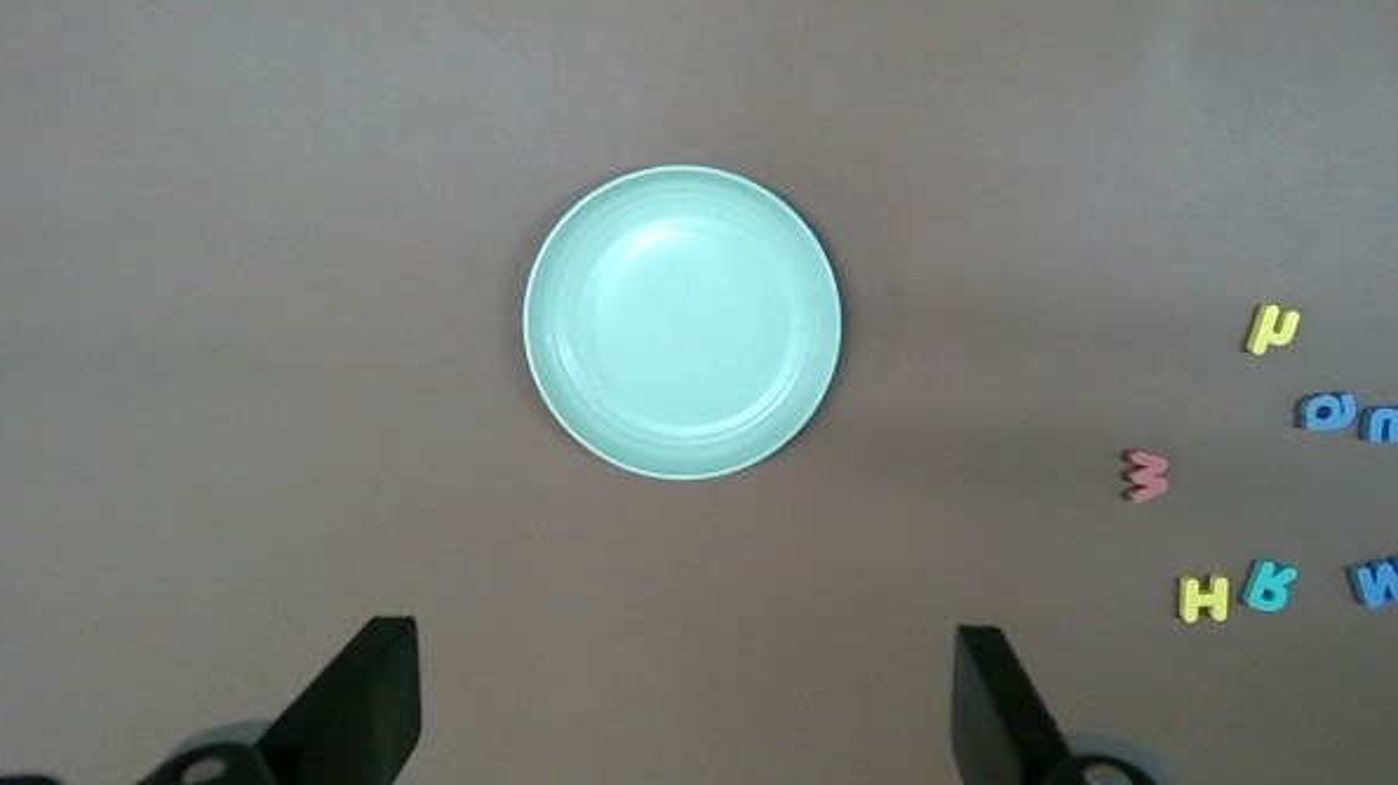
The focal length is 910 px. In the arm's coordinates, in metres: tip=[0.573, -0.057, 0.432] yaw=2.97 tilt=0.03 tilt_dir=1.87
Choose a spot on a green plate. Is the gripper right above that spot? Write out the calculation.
Green plate: pixel (684, 323)
Spot straight below the gripper: (720, 345)
Error right in the picture ≈ -0.023 m
Error up in the picture ≈ 0.015 m
Picture right, in the arm's axes = (cos(yaw), sin(yaw)) = (cos(2.97), sin(2.97)) = (-0.985, 0.171)
Picture up, in the arm's axes = (-sin(yaw), cos(yaw)) = (-0.171, -0.985)
Move = error right · picture right + error up · picture up = -0.023 · (-0.985, 0.171) + 0.015 · (-0.171, -0.985) = (0.020, -0.019) m
New position = tip + move = (0.573, -0.057) + (0.020, -0.019) = (0.593, -0.076) m
Length of the move = √(0.020² + (-0.019)²) = 0.028 m
Lined up (within 0.02 m)? 0.028 ≥ 0.02, so no
